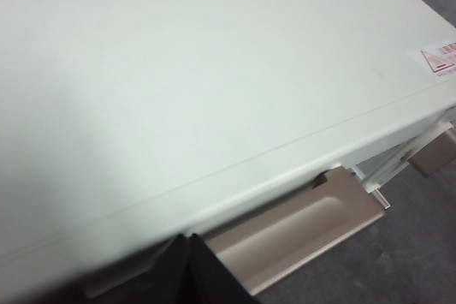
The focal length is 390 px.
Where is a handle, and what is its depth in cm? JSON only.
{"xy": [293, 232], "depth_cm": 14.2}
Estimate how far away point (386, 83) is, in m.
0.19
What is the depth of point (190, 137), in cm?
14.1
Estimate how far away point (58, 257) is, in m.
0.11
